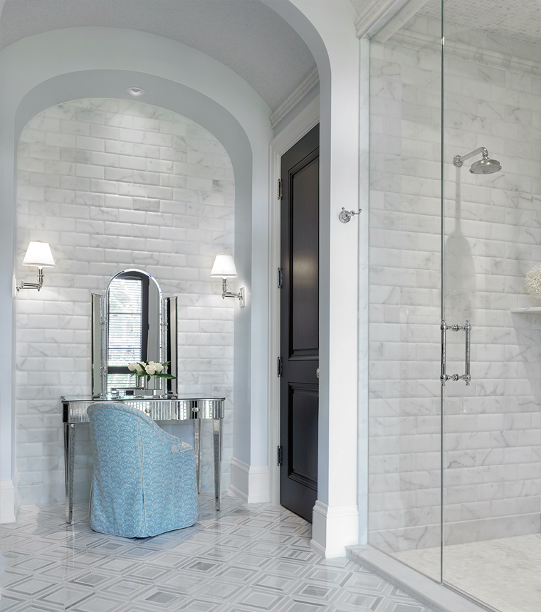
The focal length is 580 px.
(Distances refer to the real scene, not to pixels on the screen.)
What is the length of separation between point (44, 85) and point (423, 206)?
2681 millimetres

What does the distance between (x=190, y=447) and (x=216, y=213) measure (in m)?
1.91

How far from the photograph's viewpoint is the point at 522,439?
2.61 meters

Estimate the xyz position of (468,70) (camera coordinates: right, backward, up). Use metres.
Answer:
(0.85, -2.48, 1.01)

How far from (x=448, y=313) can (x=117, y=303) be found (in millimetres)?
2560

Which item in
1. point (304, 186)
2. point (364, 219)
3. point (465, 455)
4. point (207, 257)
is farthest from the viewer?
point (207, 257)

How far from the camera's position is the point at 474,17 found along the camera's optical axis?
7.97ft

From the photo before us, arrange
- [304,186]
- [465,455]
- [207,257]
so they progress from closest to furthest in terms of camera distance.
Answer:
[465,455] → [304,186] → [207,257]

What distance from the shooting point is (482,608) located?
86.1 inches

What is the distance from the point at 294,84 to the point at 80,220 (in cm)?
178

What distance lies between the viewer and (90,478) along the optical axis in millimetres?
4070

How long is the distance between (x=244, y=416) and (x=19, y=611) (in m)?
2.12

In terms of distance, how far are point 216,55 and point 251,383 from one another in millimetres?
2331

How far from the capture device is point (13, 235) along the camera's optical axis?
375cm

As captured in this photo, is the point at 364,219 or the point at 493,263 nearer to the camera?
the point at 493,263

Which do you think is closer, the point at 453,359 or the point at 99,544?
the point at 453,359

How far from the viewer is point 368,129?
3.16m

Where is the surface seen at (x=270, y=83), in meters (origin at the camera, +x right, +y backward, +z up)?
(0.00, -4.04, 1.54)

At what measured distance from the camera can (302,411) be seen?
3.71m

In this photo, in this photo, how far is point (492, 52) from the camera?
246 centimetres

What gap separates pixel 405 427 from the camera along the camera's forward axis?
2727 mm

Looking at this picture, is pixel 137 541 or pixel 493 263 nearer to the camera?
pixel 493 263

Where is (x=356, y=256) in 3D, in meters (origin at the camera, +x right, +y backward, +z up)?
(0.46, -3.10, 0.26)
